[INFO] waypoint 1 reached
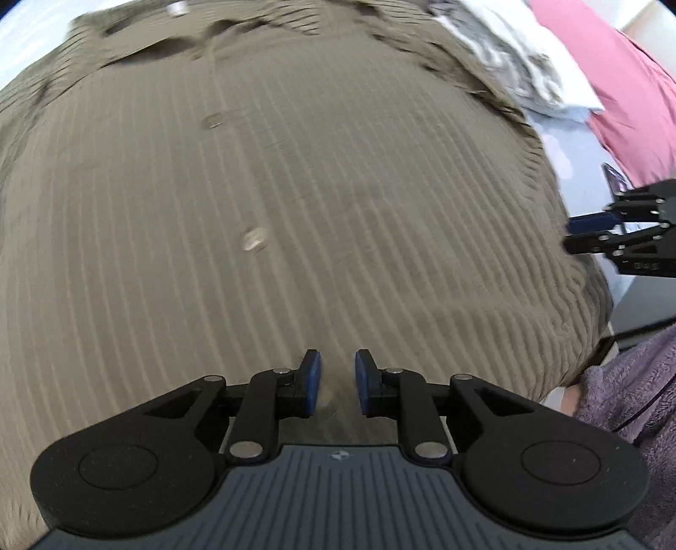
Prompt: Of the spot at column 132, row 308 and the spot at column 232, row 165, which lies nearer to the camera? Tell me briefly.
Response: The spot at column 132, row 308.

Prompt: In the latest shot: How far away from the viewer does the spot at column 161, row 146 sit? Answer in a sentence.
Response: It's roughly 175 millimeters from the lens.

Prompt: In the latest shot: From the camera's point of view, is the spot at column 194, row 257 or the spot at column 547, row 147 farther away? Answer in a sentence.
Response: The spot at column 547, row 147 is further.

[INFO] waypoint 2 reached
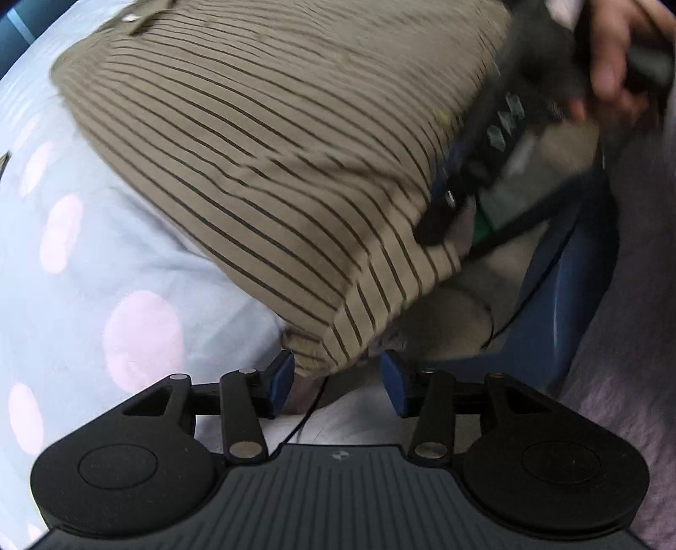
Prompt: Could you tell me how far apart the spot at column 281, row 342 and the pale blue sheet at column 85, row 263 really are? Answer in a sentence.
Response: I'd say 181 millimeters.

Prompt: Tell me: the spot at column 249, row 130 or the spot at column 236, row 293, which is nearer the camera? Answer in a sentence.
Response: The spot at column 236, row 293 is closest.

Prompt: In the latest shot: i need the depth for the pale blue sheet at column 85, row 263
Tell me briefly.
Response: Approximately 192 millimeters.

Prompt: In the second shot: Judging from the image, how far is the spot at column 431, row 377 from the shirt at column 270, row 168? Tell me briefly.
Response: 159 millimeters

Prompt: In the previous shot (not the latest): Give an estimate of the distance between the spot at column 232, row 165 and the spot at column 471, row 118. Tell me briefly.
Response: Close to 233 millimeters.

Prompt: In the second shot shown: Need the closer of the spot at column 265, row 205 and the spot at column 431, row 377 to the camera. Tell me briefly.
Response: The spot at column 431, row 377, it seems.

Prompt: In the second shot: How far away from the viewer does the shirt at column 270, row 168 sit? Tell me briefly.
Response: Roughly 190 millimeters from the viewpoint.

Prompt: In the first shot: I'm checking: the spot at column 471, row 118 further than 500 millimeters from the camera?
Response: No.

